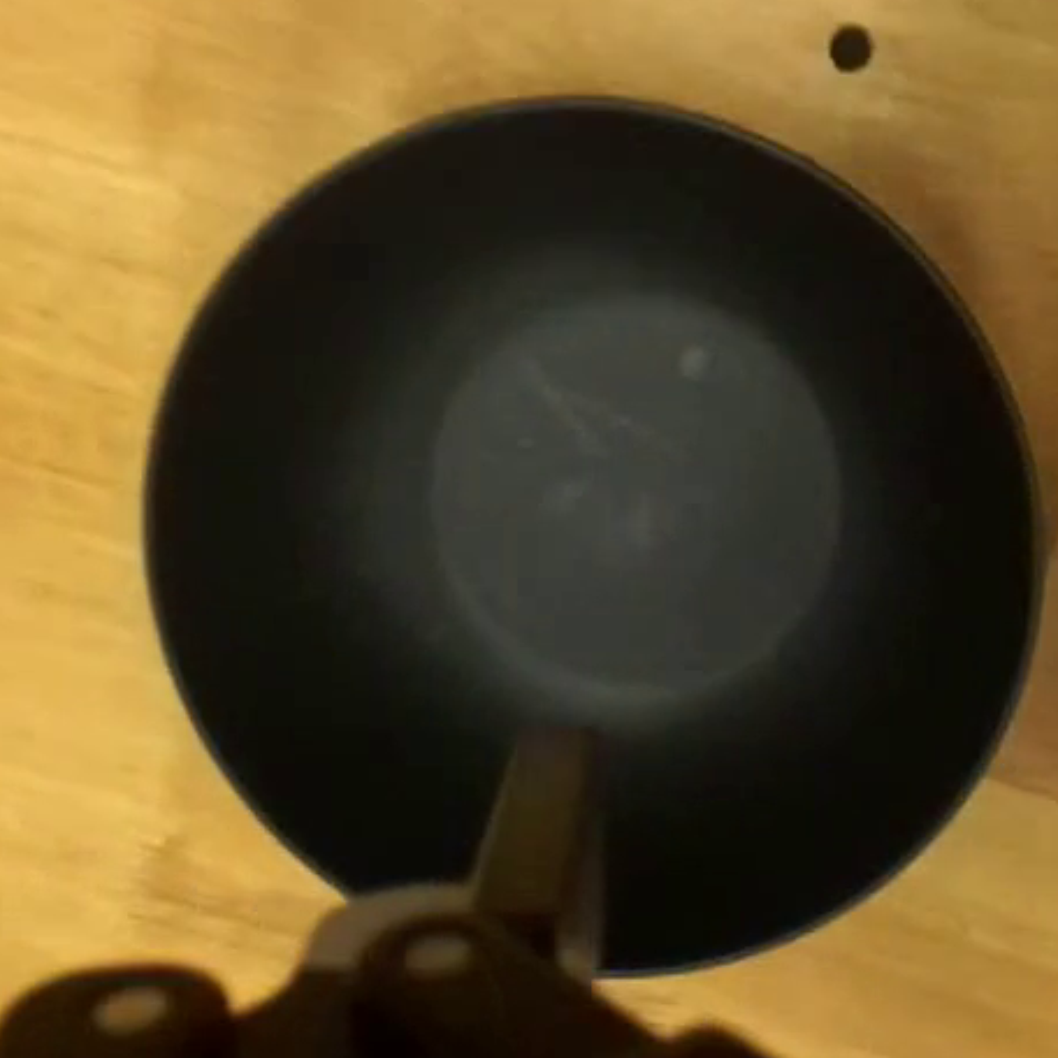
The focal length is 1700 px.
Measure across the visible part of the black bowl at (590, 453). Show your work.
True size ≈ 17.1 cm
Edge pixels: (165, 395), (1024, 656)
Apparent size = √((1024 - 165)² + (656 - 395)²) = 898 px
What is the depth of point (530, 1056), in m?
0.103
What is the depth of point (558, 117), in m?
0.307
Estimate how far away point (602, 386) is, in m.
0.377
